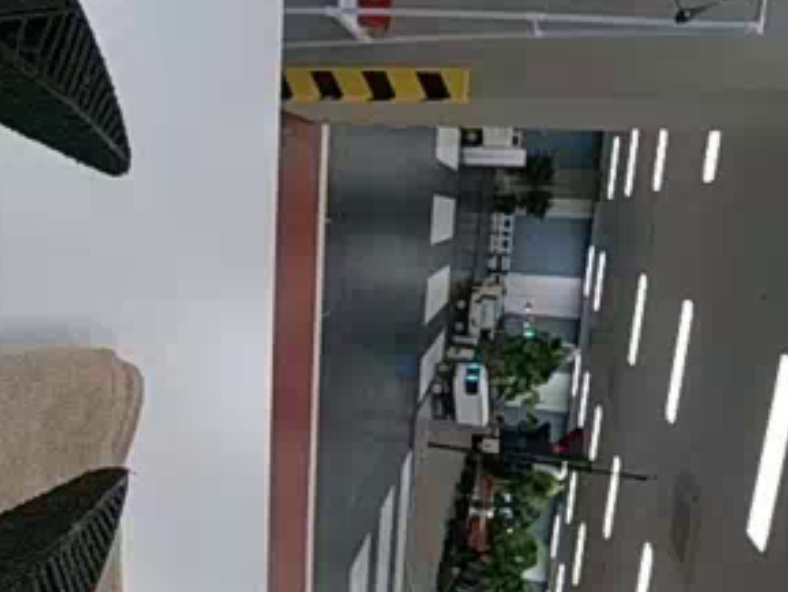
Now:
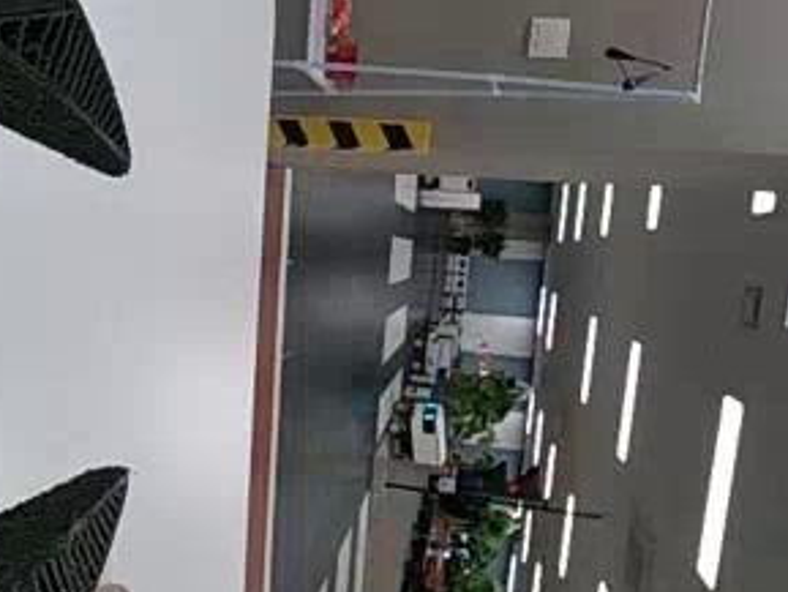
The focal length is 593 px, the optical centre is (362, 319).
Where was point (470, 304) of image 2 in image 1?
[514, 264]
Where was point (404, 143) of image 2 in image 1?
[441, 92]
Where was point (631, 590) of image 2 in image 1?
[676, 550]
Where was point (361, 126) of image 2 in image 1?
[396, 76]
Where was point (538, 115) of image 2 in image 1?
[583, 57]
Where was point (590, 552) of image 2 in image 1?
[635, 513]
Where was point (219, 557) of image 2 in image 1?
[240, 496]
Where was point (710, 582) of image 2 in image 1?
[760, 544]
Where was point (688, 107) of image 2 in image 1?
[749, 40]
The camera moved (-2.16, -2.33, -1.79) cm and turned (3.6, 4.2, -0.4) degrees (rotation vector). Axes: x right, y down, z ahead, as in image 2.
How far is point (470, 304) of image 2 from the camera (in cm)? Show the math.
Same point in image 1: (514, 264)
Lens distortion: small
Without the rotation = (514, 264) rotated by (-3.6, -4.2, 0.4) degrees = (468, 303)
Disparity in x = 468 - 470 = -2 px, too small to triangulate
Depth by eye ~ 1164.8 cm
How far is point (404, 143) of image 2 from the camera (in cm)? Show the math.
Same point in image 1: (441, 92)
Lens distortion: small
Without the rotation = (441, 92) rotated by (-3.6, -4.2, 0.4) degrees = (397, 136)
Disparity in x = 397 - 404 = -7 px, too small to triangulate
Depth by eye ~ 205.3 cm
